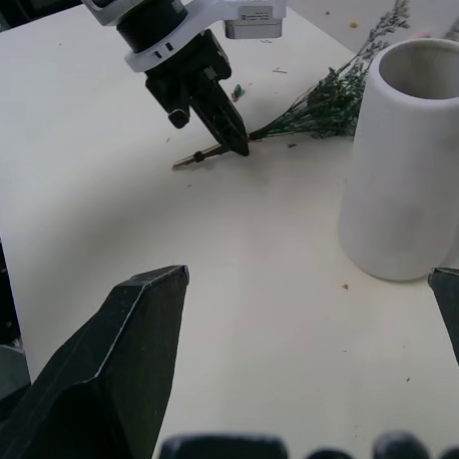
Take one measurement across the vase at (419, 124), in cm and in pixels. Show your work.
Actual span ≈ 15.3 cm
Endpoints: (385, 278), (438, 39)
Span in pixels = √((438 − 385)² + (278 − 39)²) = 245 px
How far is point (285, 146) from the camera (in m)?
0.373
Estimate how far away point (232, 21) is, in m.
0.271
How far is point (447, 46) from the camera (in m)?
0.208
